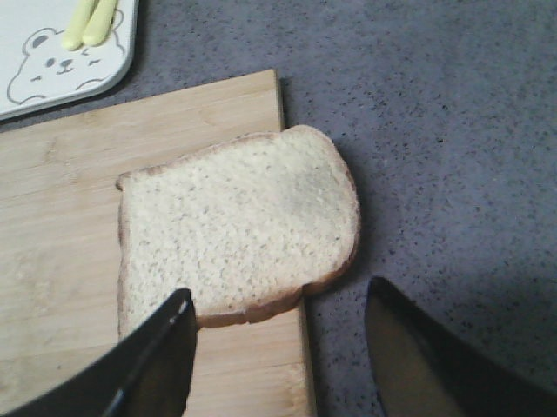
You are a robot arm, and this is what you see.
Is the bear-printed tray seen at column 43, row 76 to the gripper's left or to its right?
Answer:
left
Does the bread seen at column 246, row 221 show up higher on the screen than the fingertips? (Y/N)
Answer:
Y
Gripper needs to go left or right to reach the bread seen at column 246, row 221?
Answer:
left
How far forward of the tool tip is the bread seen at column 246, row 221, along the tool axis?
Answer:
118mm
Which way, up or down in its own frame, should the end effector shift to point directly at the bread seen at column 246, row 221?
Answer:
down
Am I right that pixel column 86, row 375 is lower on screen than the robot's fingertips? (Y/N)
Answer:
Y
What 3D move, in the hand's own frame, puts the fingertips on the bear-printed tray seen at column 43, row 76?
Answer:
left by 212mm, up by 38mm, forward by 300mm
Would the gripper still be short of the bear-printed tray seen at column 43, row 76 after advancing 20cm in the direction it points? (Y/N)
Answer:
Y
